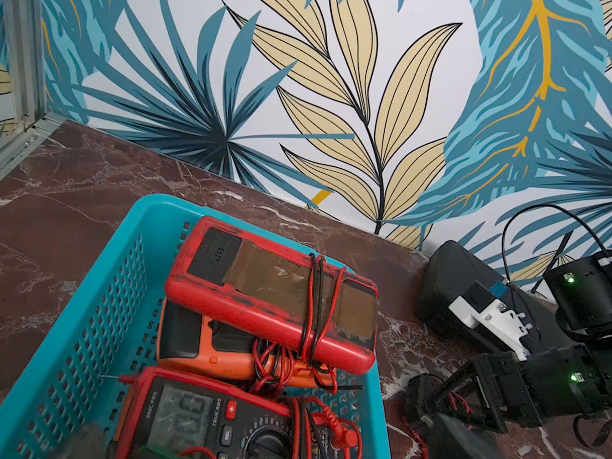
If the hand keeps moving straight where it points, how far until the fingertips are level with the red multimeter at <237, 278> (mm)?
=> approximately 184 millimetres
Distance from the end of the fingers to the teal basket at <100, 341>, please. (Unit: mm)
=> approximately 239 millimetres
how much further does the gripper need to advance to be level with the orange multimeter at <201, 345>
(Unit: mm)
=> approximately 161 millimetres
You're trying to reach the red multimeter at <237, 278>. Move left or right?
=> left
Where does the orange multimeter at <201, 345> sit laterally compared with the fingertips (mm)?
=> 59 millimetres left
